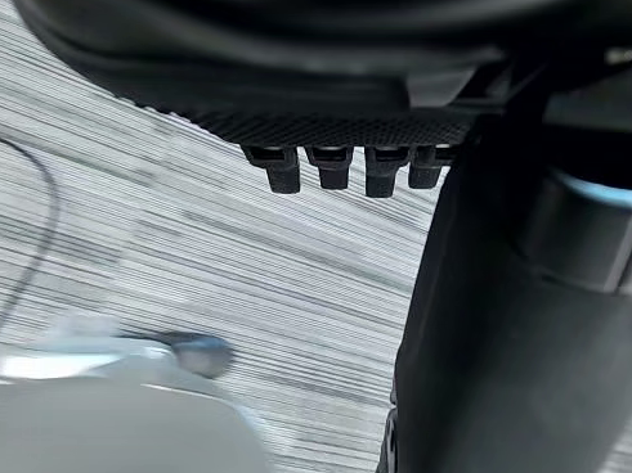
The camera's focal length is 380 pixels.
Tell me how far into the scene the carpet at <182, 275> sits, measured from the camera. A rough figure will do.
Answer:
0.58 m.
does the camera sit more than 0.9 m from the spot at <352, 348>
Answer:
no
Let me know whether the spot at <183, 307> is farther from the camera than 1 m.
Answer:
no
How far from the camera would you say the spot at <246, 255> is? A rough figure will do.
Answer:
Depth: 0.61 m.
